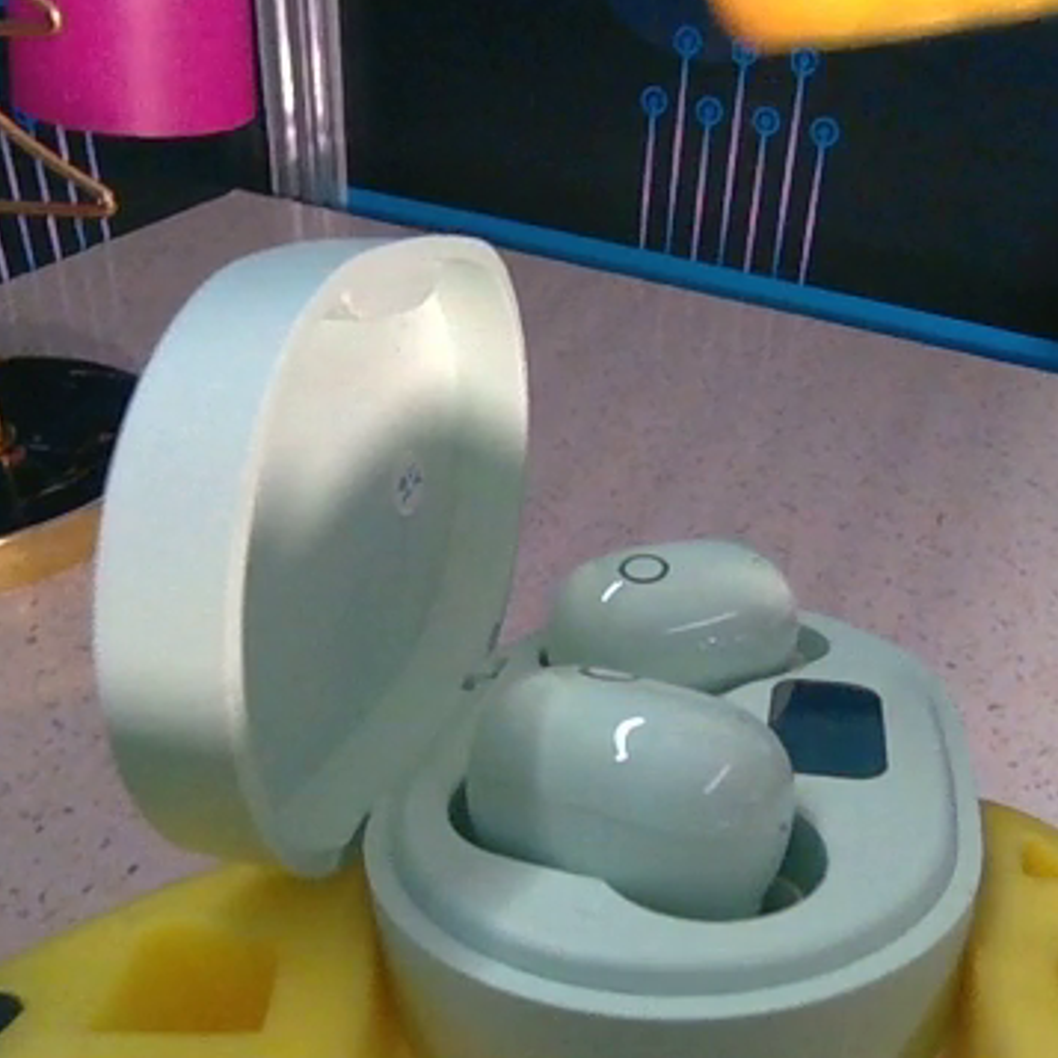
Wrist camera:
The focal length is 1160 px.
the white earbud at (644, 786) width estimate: 12 millimeters.
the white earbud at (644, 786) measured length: 20 millimeters.
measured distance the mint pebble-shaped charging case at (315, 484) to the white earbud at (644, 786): 31 millimeters.
